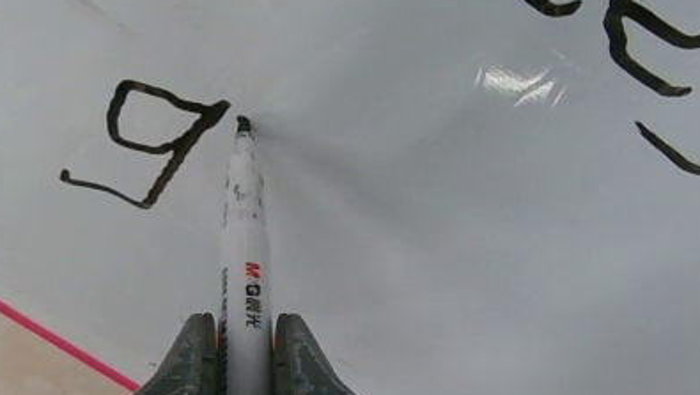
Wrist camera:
[request] Say the depth of the white marker at (241, 238). Reply in plain English.
[reply] Along the camera's viewing axis, the white marker at (241, 238) is 148 millimetres out.
[request] Say the depth of the point at (589, 100). Reply in plain English.
[reply] Along the camera's viewing axis, the point at (589, 100) is 154 millimetres out.
[request] Say the depth of the point at (466, 270). Reply in plain English.
[reply] Along the camera's viewing axis, the point at (466, 270) is 194 millimetres out.
